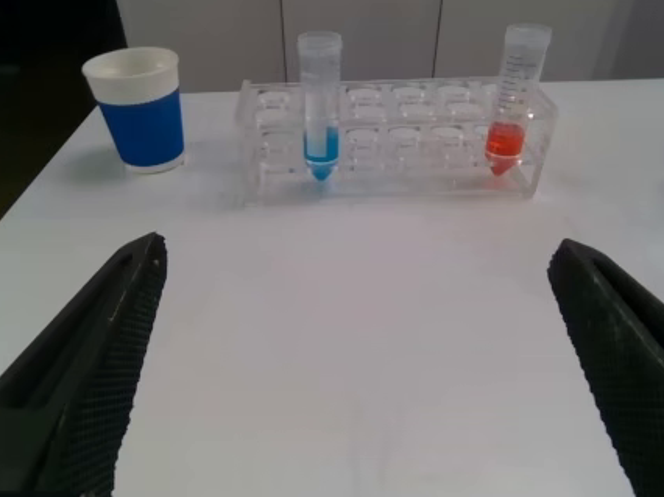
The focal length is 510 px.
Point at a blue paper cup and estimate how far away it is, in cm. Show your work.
Position in the image: (144, 94)
Endpoints: (129, 49), (137, 172)
Apparent size = √((137 - 129)² + (172 - 49)²) = 123 px
True size ≈ 10.8 cm
Distance from the camera = focal length · true size / apparent size = 510 · 10.8 / 123 = 44.8 cm
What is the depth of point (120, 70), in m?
0.441
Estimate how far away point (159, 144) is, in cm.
44.3
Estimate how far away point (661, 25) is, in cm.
116.2
